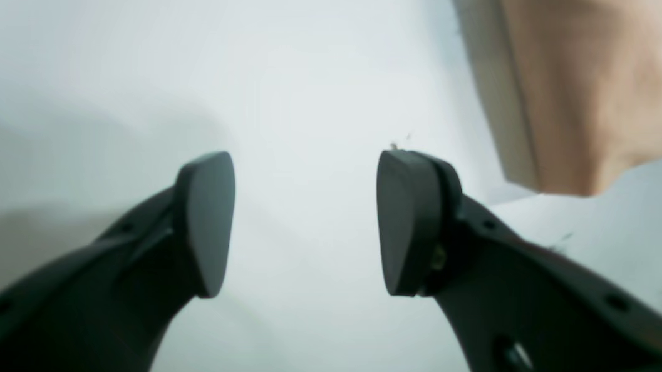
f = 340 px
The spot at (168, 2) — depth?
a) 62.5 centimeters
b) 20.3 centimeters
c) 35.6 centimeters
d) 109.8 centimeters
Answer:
b
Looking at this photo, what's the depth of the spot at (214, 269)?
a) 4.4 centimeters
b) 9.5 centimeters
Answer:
b
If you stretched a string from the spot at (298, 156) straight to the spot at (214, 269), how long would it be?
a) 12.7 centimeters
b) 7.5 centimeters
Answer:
a
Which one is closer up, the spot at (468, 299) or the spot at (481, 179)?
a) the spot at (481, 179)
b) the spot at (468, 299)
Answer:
b
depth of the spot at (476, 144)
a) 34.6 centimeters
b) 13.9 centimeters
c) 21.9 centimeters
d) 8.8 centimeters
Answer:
c
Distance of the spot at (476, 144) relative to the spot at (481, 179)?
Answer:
2.2 centimeters
